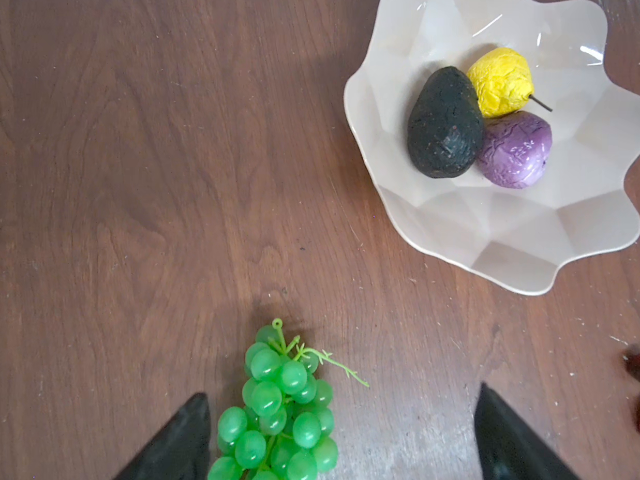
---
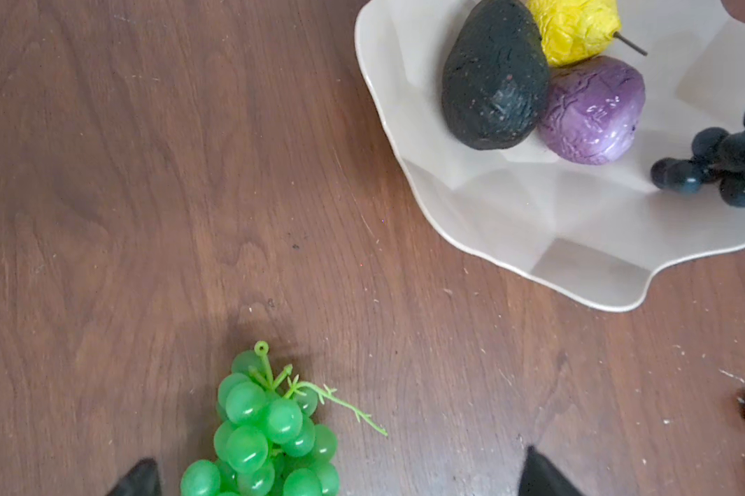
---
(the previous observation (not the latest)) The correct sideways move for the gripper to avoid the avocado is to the left.
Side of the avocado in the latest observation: right.
